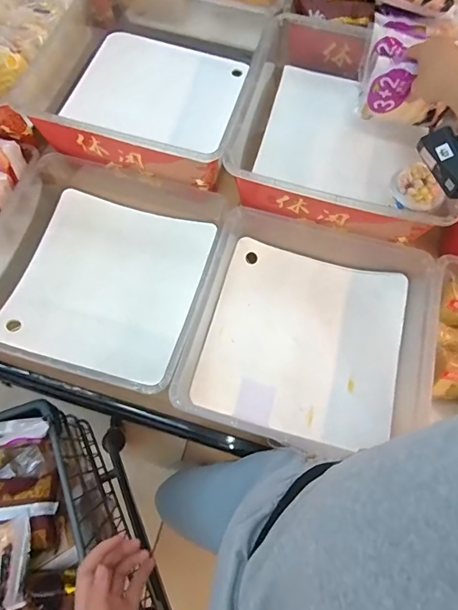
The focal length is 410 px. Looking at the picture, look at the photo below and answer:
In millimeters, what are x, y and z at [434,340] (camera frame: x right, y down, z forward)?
(265, 45, 527)

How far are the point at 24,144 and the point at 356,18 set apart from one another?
550 mm

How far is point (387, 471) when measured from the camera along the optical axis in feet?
0.697

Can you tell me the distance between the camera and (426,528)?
0.183 meters

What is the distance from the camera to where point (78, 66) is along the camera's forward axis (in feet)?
2.204

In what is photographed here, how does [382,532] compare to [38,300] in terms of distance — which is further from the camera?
[38,300]

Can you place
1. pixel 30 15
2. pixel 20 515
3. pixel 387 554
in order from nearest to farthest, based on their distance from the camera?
1. pixel 387 554
2. pixel 20 515
3. pixel 30 15

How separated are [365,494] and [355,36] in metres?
0.647

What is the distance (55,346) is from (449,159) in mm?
555

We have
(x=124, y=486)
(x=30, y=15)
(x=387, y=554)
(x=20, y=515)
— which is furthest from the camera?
(x=124, y=486)

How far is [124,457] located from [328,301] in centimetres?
84.1

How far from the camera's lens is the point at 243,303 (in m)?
0.618

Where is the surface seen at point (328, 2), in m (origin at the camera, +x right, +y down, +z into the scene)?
(0.158, -0.481, 0.628)

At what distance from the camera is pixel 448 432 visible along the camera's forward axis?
0.694 ft

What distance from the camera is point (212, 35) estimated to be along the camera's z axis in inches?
27.20

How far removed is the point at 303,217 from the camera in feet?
1.858

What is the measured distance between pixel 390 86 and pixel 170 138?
330 mm

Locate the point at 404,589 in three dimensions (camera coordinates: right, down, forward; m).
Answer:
(0.074, 0.120, 0.177)

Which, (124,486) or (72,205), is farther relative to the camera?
(124,486)

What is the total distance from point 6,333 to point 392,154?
63.2 centimetres

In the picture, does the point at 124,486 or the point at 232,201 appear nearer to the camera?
the point at 232,201

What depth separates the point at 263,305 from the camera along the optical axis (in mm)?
615

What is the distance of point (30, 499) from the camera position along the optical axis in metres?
0.565
